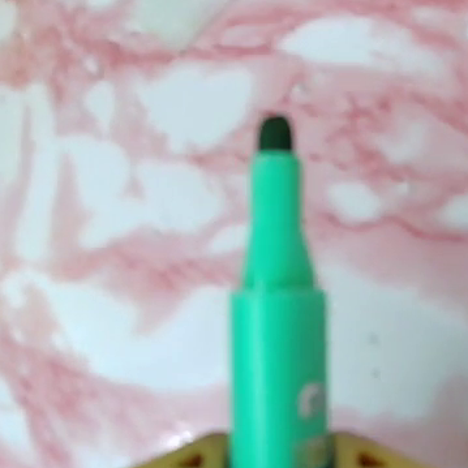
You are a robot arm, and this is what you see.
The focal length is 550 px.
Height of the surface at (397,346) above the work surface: 0.0 centimetres
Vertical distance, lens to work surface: 16.1 centimetres
